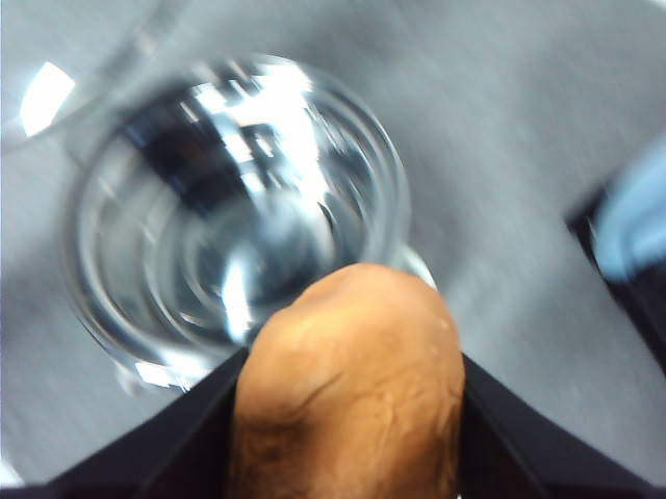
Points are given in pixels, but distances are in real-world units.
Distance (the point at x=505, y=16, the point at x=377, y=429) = 0.56 metres
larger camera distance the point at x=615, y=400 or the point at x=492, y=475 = The point at x=615, y=400
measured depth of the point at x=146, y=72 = 0.53 metres
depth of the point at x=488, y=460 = 0.08 metres
